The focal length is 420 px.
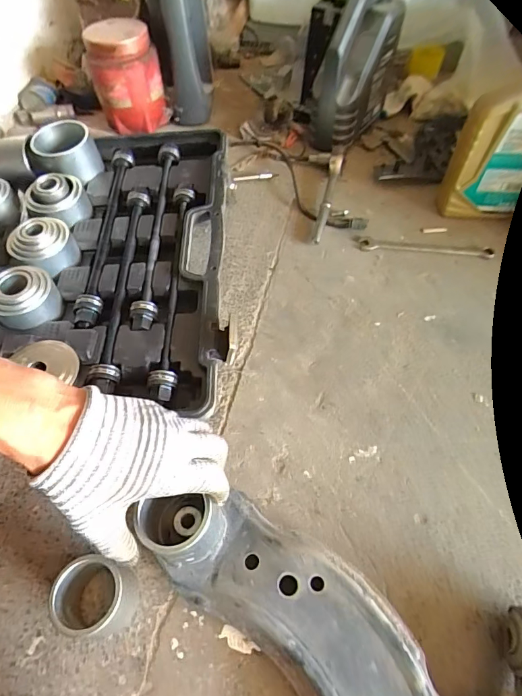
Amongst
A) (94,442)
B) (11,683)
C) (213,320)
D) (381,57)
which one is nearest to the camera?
(94,442)

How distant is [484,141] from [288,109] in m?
0.367

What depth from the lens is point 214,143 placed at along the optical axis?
2.195 ft

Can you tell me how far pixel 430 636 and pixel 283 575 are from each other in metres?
0.135

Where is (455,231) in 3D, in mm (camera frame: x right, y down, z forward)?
(292, -174, 627)

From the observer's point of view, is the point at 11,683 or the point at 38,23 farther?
the point at 38,23

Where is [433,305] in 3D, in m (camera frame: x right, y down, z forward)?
(0.229, -0.057, 0.556)

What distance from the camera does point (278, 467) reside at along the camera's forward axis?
0.442 metres

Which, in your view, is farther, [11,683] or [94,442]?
[11,683]

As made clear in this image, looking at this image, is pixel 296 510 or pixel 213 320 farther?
pixel 213 320

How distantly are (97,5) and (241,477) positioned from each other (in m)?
0.921

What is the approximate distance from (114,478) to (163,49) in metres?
0.735

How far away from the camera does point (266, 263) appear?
603 millimetres

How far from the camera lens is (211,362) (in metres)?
0.457

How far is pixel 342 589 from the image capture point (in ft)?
1.129

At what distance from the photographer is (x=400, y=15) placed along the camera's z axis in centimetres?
63.9

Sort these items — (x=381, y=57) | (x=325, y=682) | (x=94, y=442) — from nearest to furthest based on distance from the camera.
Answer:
1. (x=94, y=442)
2. (x=325, y=682)
3. (x=381, y=57)

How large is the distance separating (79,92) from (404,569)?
95.7 cm

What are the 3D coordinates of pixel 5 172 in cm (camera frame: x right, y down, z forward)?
(-38.7, -26.5, 63.4)

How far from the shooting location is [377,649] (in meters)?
0.323

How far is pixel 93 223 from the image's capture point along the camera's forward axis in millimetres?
597

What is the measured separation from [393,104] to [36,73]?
2.345 feet

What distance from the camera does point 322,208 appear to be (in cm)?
64.5
